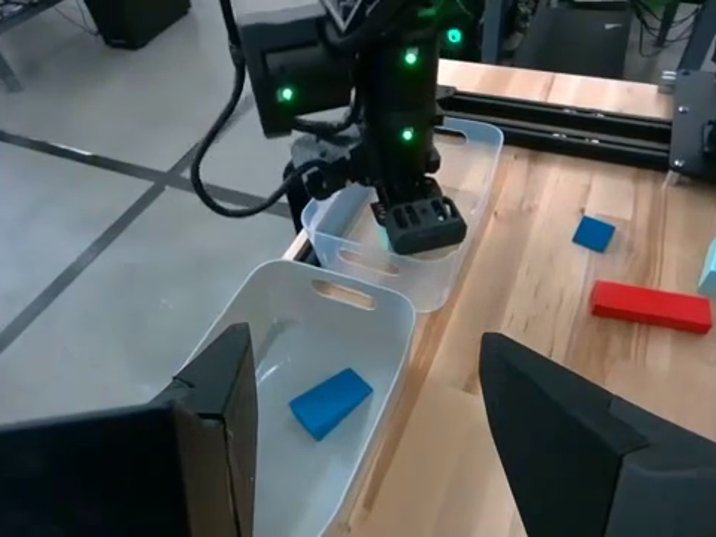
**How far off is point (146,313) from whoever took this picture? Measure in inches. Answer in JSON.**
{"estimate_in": 61.8}

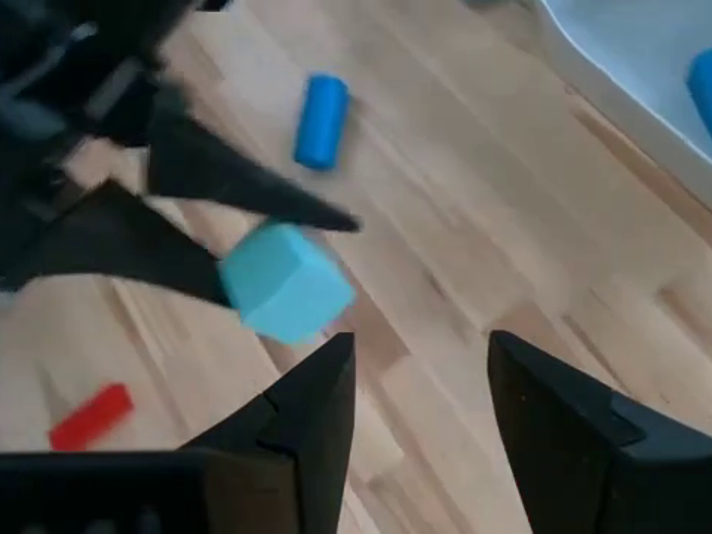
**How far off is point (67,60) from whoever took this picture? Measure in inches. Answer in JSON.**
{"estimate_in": 4.7}

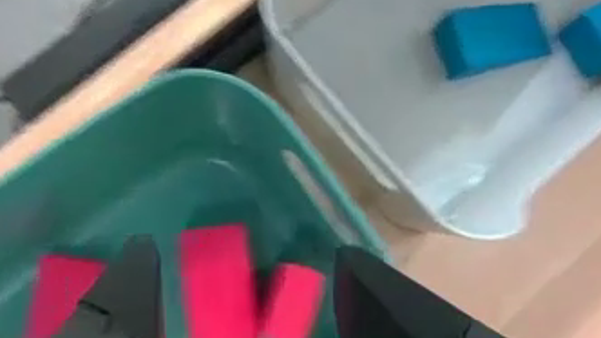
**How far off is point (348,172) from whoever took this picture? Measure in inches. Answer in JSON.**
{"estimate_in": 11.8}

